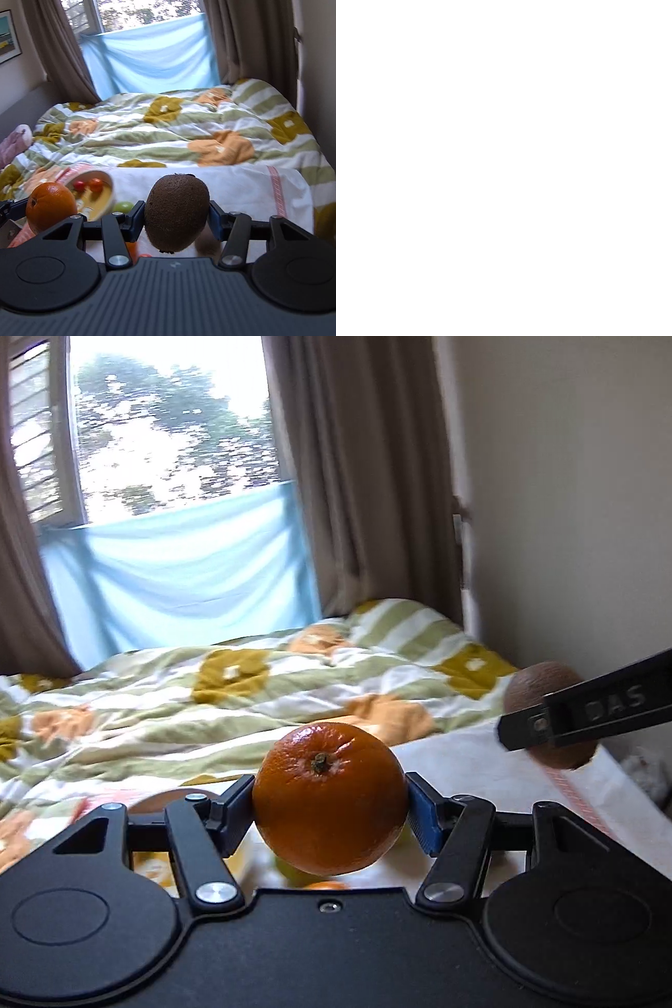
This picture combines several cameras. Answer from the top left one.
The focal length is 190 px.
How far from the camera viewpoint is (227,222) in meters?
0.098

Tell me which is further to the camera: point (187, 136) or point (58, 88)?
point (58, 88)

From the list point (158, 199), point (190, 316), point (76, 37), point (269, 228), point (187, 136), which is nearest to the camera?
point (190, 316)

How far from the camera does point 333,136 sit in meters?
0.732

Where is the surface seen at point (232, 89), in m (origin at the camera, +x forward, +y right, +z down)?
(1.173, 0.436, -0.525)

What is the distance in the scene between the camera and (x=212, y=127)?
882mm

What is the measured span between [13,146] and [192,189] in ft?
4.443

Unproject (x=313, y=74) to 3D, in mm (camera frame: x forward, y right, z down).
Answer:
(818, 889, -557)

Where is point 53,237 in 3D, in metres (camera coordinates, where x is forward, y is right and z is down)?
(0.070, -0.050, 0.031)

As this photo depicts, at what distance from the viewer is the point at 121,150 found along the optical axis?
0.970 m

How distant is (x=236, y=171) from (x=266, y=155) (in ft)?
1.107

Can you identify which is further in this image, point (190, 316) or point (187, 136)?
point (187, 136)

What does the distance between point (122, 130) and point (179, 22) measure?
38.22 inches

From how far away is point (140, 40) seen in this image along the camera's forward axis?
132.3cm

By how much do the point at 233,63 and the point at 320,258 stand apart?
127.8 cm

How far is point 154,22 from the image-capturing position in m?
1.202

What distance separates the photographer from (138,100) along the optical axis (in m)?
1.256

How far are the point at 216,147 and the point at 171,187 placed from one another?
0.709 meters

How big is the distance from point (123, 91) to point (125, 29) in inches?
23.20

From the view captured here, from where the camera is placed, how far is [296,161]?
0.578 metres

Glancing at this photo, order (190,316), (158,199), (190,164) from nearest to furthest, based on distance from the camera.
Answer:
(190,316) < (158,199) < (190,164)

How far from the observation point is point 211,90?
119.9 centimetres

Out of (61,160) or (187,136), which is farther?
(61,160)
